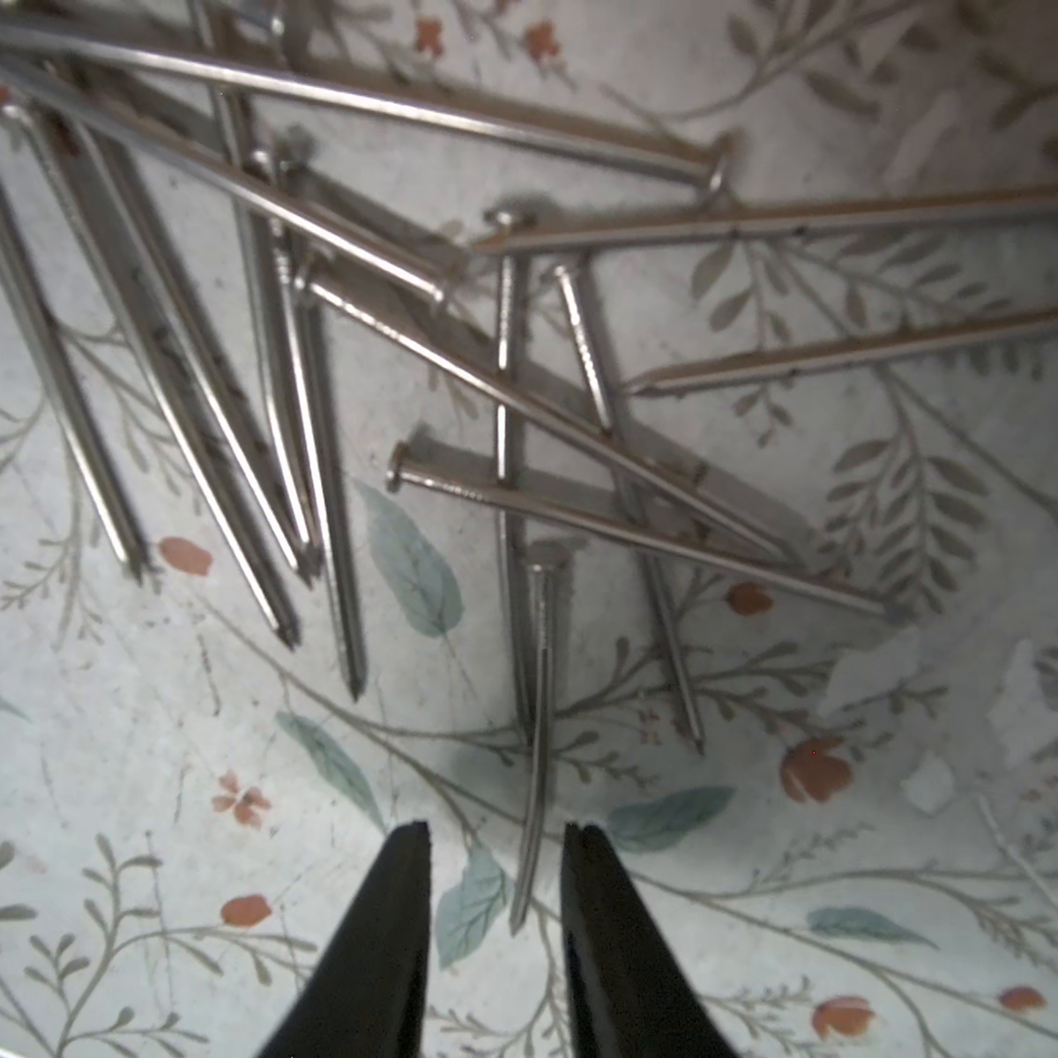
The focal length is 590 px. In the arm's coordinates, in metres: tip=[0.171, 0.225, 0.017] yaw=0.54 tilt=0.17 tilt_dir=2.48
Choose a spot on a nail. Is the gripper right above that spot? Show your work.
Nail: pixel (571, 284)
Going straight down, the gripper lands at: (512, 801)
Offset right in the picture ≈ 0.008 m
Offset up in the picture ≈ 0.081 m
Picture right, in the arm's axes = (cos(yaw), sin(yaw)) = (cos(0.54), sin(0.54)) = (0.858, 0.514)
Picture up, in the arm's axes = (-sin(yaw), cos(yaw)) = (-0.514, 0.858)
Move = offset right * picture right + offset up * picture up = 0.008 * (0.858, 0.514) + 0.081 * (-0.514, 0.858) = (-0.035, 0.074) m
New position = tip + move = (0.171, 0.225) + (-0.035, 0.074) = (0.136, 0.299) m
Distance to move = sqrt((-0.035)^2 + 0.074^2) = 0.082 m
Lined up (within 0.02 m)? 0.082 >= 0.02, so no
